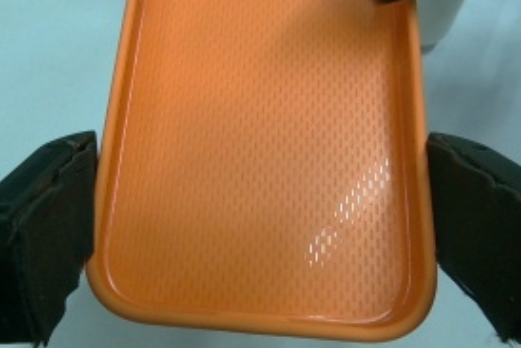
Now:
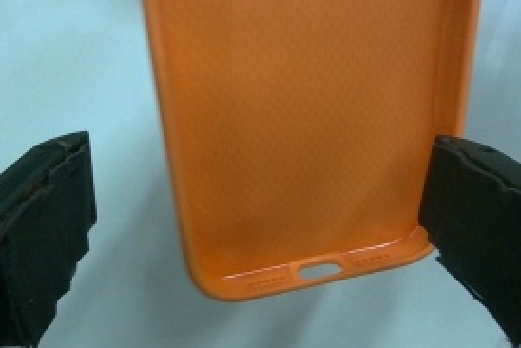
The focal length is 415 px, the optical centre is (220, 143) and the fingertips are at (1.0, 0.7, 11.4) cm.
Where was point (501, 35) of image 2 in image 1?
[495, 44]
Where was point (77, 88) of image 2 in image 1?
[88, 90]
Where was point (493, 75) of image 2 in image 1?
[488, 81]
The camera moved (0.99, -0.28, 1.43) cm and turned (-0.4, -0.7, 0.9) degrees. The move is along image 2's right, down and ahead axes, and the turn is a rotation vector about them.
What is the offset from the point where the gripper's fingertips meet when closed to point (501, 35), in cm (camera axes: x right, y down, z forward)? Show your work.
Same point in image 1: (495, 44)
Lens distortion: small
Corrected for the turn = (495, 44) rotated by (0.4, 0.7, -0.9) degrees = (501, 36)
Shift in y = 36 − 35 = 1 px, too small to triangulate
Estimated depth ≈ 26.4 cm
Right of the camera ≈ 18.1 cm
Down from the camera ≈ -7.0 cm
From the fingertips = (right, down, depth) − fingertips = (18.1, -7.0, 26.4) − (1.0, 0.7, 11.4) = (17.1, -7.7, 15.0) cm
Is that point where the fingertips would close? no
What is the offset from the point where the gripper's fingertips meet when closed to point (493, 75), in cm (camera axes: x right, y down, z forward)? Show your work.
Same point in image 1: (488, 81)
Lens distortion: small
Corrected for the turn = (488, 81) rotated by (0.4, 0.7, -0.9) degrees = (495, 73)
Shift in x = 495 − 493 = 2 px, too small to triangulate
Estimated depth ≈ 24.6 cm
Right of the camera ≈ 16.4 cm
Down from the camera ≈ -4.1 cm
From the fingertips = (right, down, depth) − fingertips = (16.4, -4.1, 24.6) − (1.0, 0.7, 11.4) = (15.4, -4.8, 13.2) cm
Is that point where the fingertips would close? no
